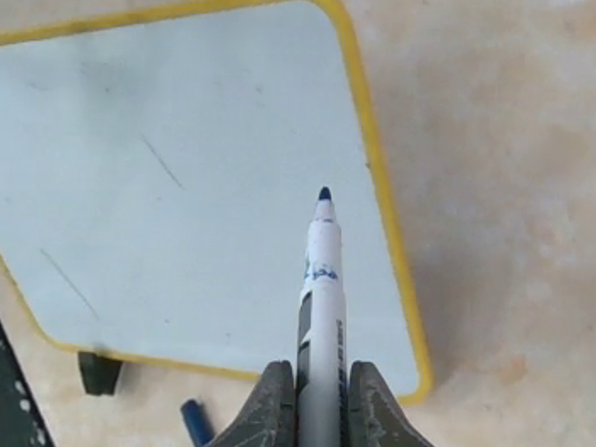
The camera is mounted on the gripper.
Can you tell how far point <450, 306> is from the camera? Close to 405 mm.
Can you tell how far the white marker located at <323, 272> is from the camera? Close to 161 mm.
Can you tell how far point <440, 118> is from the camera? Close to 450 mm.
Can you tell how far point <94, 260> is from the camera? Close to 442 mm.
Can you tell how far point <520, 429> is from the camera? Close to 362 mm.
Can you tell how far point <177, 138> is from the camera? Close to 351 mm.
